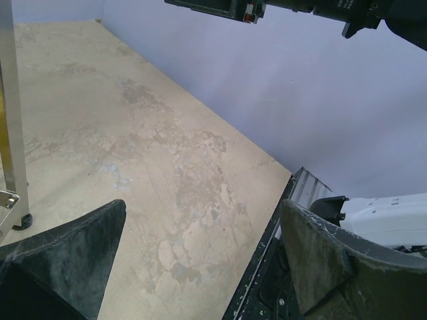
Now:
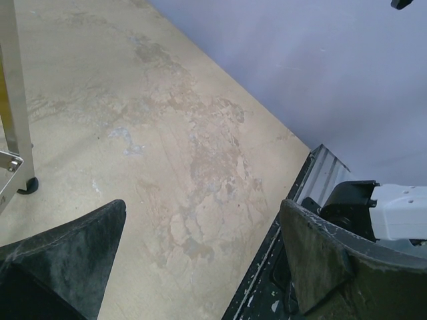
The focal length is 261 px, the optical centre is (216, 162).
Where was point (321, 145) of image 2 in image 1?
[302, 167]
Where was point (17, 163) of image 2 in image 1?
[14, 200]
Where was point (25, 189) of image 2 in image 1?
[19, 225]
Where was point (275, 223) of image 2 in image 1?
[261, 244]
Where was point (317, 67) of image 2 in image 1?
[289, 98]
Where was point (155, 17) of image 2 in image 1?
[140, 62]
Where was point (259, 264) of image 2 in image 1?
[247, 285]
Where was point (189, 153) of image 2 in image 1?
[174, 183]
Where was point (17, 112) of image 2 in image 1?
[16, 154]
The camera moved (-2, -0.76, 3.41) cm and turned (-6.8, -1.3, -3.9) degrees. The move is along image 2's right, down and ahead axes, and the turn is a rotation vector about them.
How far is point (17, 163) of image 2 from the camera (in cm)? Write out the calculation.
In image 1: (14, 200)
Lens distortion: small
Corrected for the turn = (14, 200) rotated by (6.8, 1.3, 3.9) degrees = (24, 155)
Parallax in y = 155 − 163 = -8 px, too small to triangulate
Depth ≈ 24.2 cm
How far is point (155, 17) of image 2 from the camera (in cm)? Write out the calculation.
In image 1: (140, 62)
Lens distortion: small
Corrected for the turn = (140, 62) rotated by (6.8, 1.3, 3.9) degrees = (151, 20)
Parallax in x = 151 − 155 = -4 px, too small to triangulate
Depth ≈ 63.0 cm
